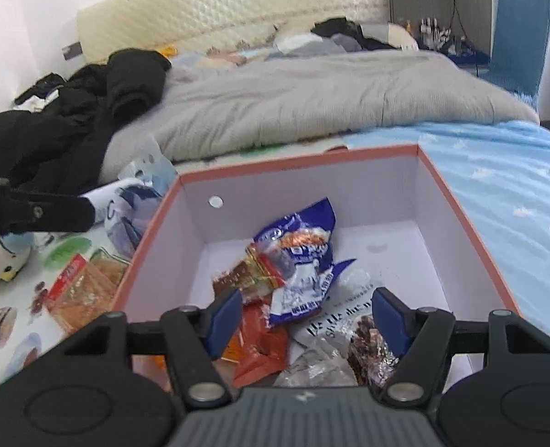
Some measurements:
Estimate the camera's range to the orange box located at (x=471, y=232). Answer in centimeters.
around 24.3 cm
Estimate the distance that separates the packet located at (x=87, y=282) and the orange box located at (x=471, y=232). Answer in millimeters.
around 468 mm
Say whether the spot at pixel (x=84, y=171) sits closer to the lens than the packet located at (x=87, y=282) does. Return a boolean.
false
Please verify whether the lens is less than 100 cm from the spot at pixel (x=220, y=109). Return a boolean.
true
